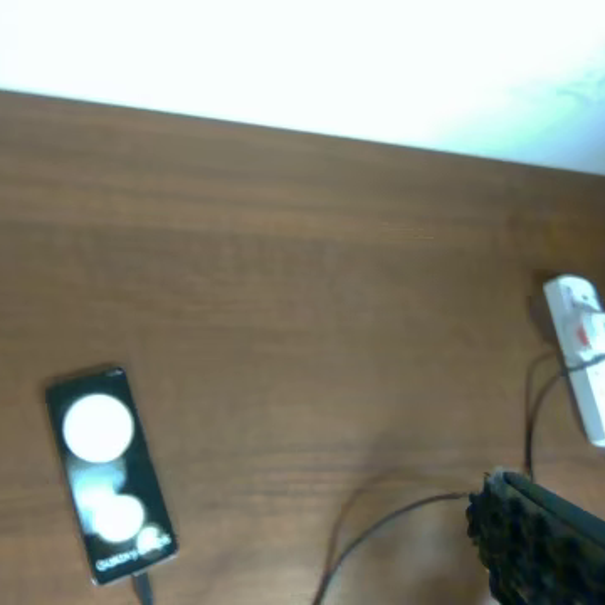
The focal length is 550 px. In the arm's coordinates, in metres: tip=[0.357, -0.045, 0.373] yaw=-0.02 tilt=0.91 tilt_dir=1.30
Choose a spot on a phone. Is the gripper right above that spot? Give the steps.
Phone: at (123, 518)
Where the gripper would land: (83, 531)
Gap right in the image ≈ 0.031 m
Gap up in the image ≈ 0.011 m
Image right, in the arm's axes = (cos(yaw), sin(yaw)) = (cos(-0.02), sin(-0.02)) = (1.000, -0.020)
Image up, in the arm's axes = (-sin(yaw), cos(yaw)) = (0.020, 1.000)
Move = gap right × image right + gap up × image up = 0.031 × (1.000, -0.020) + 0.011 × (0.020, 1.000) = (0.031, 0.010) m
Target = tip + move = (0.357, -0.045) + (0.031, 0.010) = (0.388, -0.035) m
Distance to move = √(0.031² + 0.010²) = 0.033 m
Lined up (within 0.02 m)? 0.033 ≥ 0.02, so no
